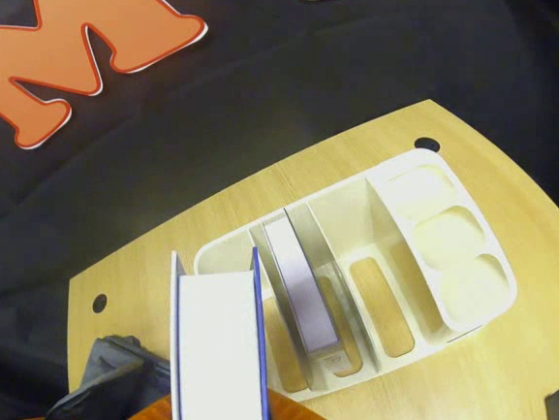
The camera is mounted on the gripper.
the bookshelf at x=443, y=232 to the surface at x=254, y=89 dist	385 mm.
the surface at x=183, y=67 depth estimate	415 mm.
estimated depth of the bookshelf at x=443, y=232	327 mm.
